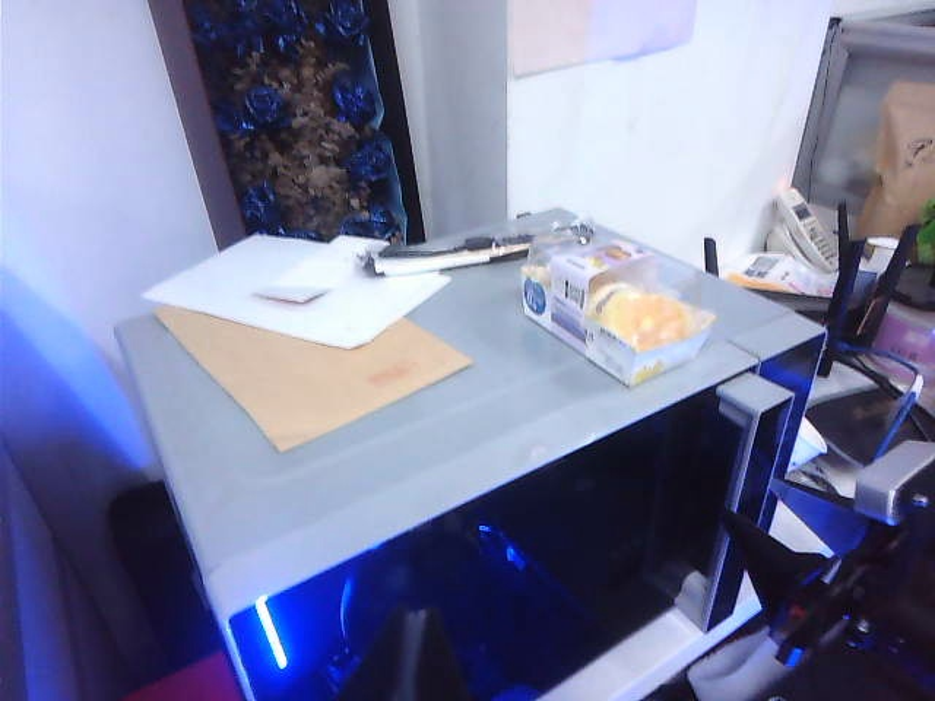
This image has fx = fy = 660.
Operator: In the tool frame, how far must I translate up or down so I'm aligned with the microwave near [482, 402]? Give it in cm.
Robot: Down by 16 cm.
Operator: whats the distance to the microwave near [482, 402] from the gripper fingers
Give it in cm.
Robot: 33 cm.
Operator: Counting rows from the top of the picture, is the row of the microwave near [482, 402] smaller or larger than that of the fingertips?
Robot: Smaller.
